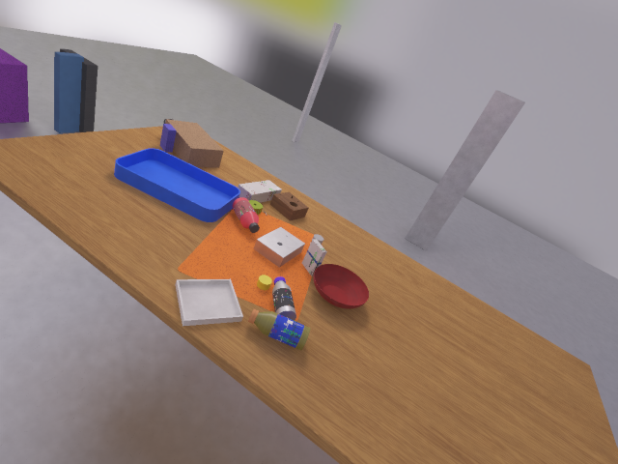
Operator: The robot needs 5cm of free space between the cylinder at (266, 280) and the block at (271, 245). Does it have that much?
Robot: yes
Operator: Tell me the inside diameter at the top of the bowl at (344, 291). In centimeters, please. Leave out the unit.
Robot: 16
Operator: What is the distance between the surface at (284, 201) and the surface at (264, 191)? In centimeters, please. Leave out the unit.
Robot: 8
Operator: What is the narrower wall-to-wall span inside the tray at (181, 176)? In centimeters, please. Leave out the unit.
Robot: 20
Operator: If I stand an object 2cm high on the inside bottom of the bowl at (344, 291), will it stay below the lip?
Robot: yes
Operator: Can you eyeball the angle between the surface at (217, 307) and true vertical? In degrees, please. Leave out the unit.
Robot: 90
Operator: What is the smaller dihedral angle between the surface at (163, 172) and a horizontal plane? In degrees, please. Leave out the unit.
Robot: 0
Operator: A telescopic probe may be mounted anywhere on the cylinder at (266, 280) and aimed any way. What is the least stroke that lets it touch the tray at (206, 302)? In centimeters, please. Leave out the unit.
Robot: 7
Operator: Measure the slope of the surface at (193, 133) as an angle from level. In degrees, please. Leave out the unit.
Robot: 0
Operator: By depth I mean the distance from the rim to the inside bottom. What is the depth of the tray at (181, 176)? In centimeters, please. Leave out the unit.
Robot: 4
